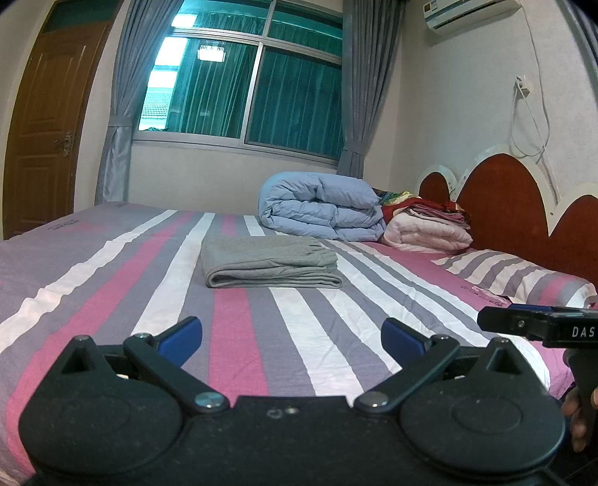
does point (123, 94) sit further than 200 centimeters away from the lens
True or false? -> False
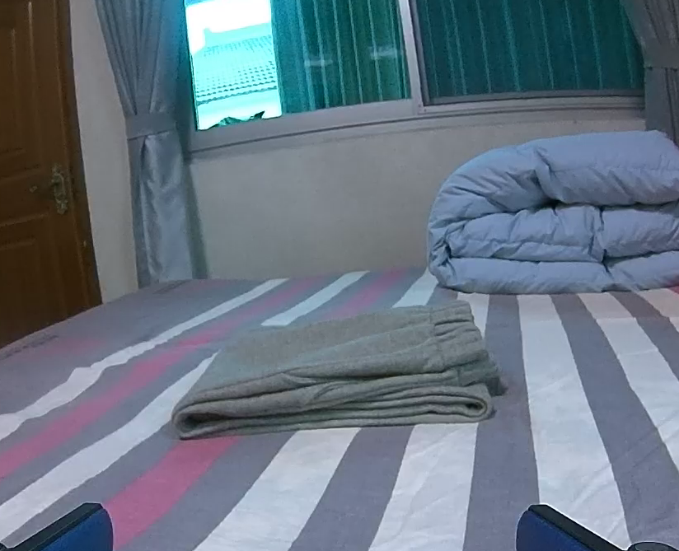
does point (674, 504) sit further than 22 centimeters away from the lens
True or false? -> True
